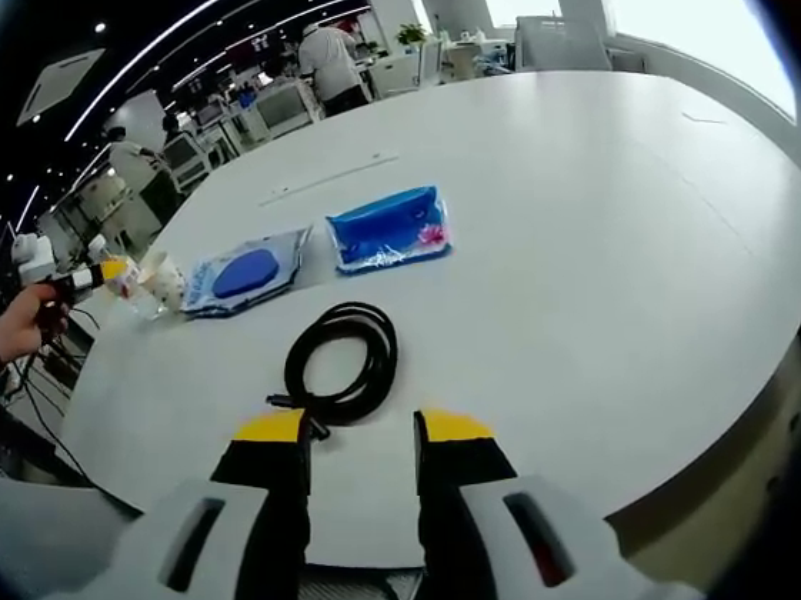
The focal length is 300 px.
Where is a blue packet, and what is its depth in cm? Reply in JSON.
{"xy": [389, 227], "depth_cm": 34.0}
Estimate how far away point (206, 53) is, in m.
3.745
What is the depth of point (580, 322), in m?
0.196
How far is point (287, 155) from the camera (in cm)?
80.3
